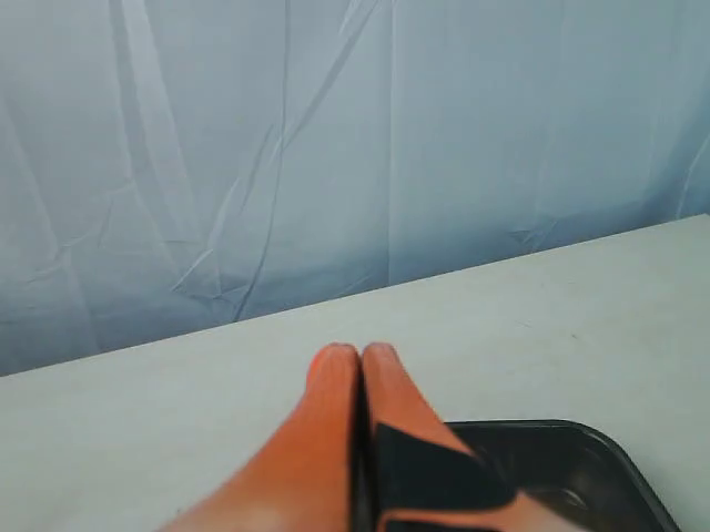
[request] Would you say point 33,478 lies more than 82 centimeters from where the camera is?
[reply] no
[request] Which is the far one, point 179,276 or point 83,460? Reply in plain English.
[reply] The more distant is point 179,276.
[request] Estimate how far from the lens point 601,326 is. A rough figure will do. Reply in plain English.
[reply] 67 centimeters or so.
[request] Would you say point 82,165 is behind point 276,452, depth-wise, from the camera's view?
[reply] yes
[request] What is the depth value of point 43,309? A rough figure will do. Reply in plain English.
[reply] Maybe 65 centimeters.
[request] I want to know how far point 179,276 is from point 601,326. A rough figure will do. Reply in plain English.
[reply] Around 53 centimeters, point to point.
